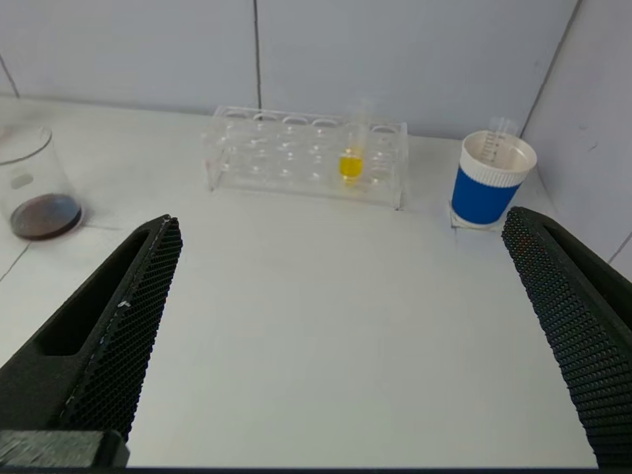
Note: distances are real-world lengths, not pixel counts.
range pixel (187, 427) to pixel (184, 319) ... 10.1 centimetres
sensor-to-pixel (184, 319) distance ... 39.5 centimetres
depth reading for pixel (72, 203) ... 46.8 centimetres
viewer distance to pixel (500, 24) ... 54.4 centimetres
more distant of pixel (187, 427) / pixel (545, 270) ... pixel (187, 427)
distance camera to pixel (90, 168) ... 55.2 centimetres
